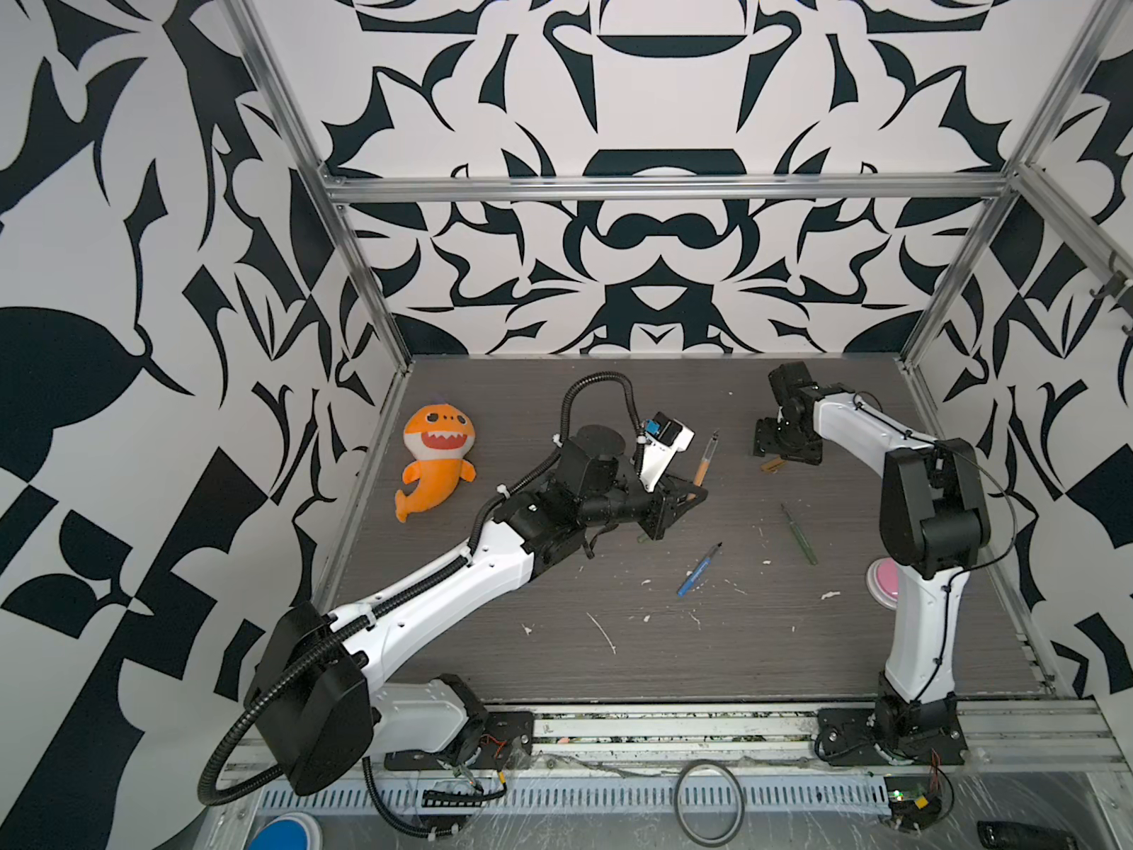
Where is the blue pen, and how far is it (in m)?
(699, 569), 0.911 m
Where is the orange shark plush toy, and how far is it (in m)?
(439, 437), 0.988 m
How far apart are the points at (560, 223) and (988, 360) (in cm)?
86.5
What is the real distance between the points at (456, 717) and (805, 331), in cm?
102.9
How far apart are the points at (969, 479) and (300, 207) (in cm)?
109.7
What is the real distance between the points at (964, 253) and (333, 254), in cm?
123.5
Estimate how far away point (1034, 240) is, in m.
0.893
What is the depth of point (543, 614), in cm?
87.4
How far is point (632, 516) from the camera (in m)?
0.655
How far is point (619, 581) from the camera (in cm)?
90.4
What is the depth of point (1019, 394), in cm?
95.1
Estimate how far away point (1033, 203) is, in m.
0.879
